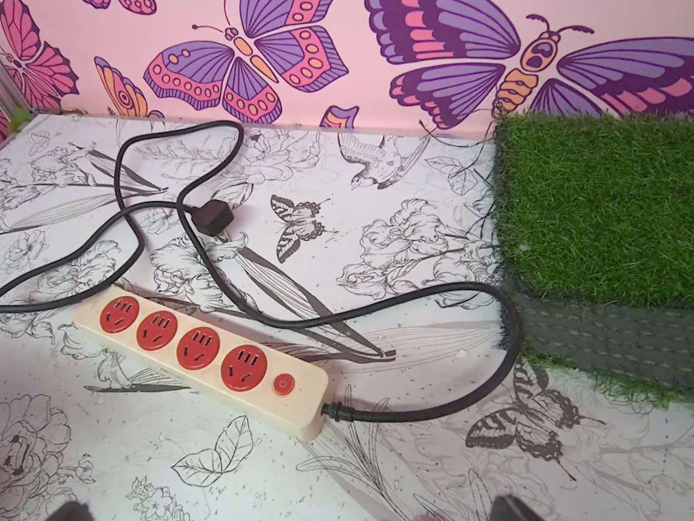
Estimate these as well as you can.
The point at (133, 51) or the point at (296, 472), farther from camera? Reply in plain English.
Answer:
The point at (133, 51) sits farther back.
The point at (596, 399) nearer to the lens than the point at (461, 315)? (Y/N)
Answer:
Y
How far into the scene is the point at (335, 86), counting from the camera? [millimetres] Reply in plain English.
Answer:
Looks like 541 millimetres.
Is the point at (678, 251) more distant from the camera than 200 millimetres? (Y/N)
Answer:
Y
